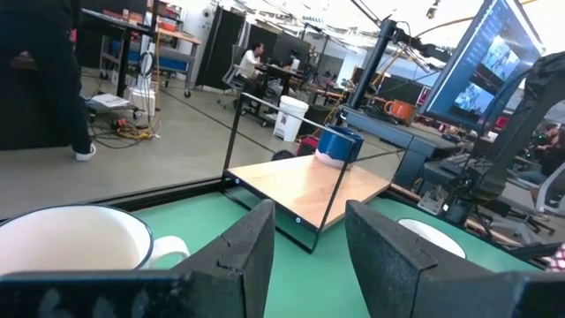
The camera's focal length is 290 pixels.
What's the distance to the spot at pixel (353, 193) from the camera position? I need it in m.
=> 0.565 m
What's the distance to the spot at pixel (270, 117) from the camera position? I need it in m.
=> 4.309 m
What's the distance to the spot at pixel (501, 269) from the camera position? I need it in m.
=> 0.537 m
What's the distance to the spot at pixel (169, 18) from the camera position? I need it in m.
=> 3.295 m
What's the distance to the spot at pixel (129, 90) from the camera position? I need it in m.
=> 2.606 m
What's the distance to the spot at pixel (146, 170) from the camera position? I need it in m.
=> 1.985 m
